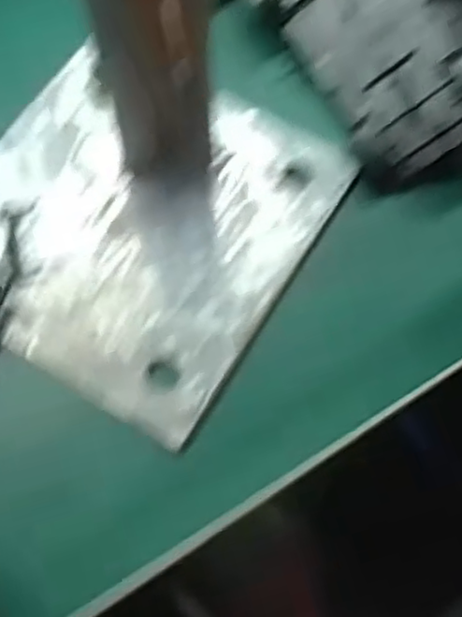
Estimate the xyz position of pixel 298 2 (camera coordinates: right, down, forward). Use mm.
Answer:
(42, -192, 428)

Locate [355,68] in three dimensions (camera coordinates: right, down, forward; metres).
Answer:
(0.076, -0.146, 0.416)

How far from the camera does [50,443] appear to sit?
36.1 cm

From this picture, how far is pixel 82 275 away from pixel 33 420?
0.083 metres

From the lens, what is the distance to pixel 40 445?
0.360 m

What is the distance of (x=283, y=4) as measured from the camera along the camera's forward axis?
0.432 meters

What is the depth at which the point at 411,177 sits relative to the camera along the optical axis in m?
0.402

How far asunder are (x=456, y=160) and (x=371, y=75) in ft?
0.240

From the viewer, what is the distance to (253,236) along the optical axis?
0.383 m

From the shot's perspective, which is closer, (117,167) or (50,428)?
(50,428)

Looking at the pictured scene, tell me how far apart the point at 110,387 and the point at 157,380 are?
0.95 inches

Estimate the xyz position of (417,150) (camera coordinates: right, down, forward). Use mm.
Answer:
(107, -91, 396)

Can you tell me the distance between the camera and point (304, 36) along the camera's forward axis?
429 mm

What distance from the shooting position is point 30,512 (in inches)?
13.82

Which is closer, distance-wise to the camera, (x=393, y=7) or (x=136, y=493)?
(x=136, y=493)

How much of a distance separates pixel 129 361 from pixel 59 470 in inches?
2.81

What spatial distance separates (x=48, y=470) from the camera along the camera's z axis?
35.9cm

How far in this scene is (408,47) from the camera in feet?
1.326

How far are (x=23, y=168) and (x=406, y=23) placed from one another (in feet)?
0.794

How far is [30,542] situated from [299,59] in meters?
0.325
